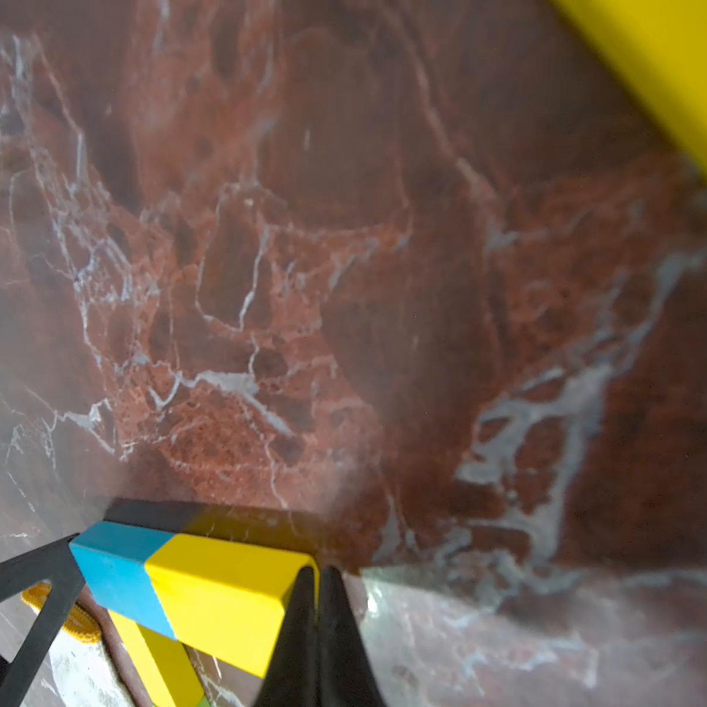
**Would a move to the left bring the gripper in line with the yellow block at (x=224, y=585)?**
Yes

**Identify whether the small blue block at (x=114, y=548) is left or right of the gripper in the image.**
Left

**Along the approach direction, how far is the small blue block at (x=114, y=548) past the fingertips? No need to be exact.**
37 mm

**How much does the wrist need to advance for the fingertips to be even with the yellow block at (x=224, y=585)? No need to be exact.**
7 mm

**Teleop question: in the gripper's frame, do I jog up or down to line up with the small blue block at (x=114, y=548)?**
Down

